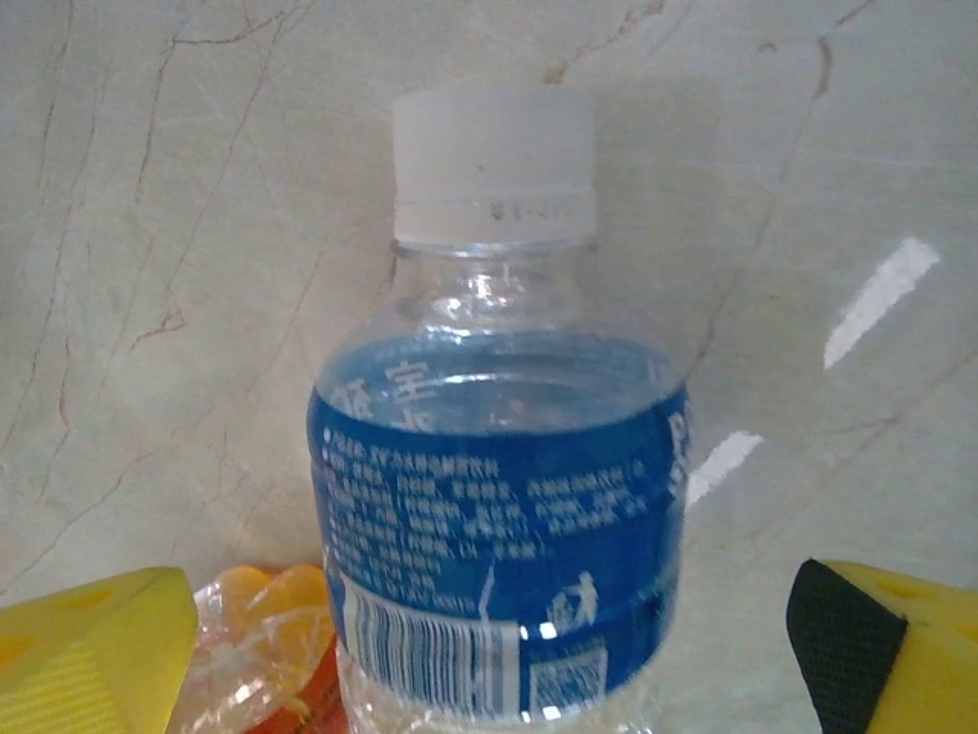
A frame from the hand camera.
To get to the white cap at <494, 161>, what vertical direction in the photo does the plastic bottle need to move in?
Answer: up
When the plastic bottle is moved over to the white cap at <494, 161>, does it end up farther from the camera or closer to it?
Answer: farther
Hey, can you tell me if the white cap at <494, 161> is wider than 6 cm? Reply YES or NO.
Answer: NO
